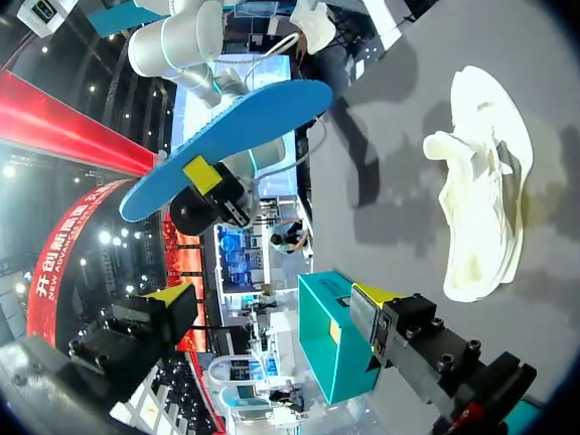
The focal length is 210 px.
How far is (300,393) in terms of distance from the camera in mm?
4303

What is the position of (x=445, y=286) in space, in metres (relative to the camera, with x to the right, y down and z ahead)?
(0.167, 0.075, 0.175)

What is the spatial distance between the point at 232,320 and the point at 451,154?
728.8cm

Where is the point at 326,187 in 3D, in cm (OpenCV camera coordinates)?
(14.5, -11.7, 82.9)

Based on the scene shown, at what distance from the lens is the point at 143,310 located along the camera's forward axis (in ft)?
0.201

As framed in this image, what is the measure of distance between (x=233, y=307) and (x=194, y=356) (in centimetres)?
249.6

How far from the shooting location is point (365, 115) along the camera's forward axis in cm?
50.3

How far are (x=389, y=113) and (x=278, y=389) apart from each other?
6421 millimetres

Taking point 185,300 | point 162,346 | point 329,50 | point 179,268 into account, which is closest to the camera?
point 162,346

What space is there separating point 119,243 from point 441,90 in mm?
6574

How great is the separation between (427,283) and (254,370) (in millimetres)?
6623

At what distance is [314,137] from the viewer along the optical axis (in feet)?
2.984

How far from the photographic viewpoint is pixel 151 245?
5990mm

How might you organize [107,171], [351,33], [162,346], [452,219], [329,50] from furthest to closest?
[107,171] → [329,50] → [351,33] → [452,219] → [162,346]

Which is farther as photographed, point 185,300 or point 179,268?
point 179,268

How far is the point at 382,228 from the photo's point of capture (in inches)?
19.04

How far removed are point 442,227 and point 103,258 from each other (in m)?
6.115

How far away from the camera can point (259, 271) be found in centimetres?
638.8

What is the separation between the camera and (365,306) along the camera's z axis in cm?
8.3

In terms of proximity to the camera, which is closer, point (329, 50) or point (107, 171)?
point (329, 50)

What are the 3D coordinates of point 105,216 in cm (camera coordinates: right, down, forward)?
(-464.8, 3.3, 388.1)

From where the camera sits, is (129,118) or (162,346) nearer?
(162,346)

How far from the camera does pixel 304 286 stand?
75.9cm
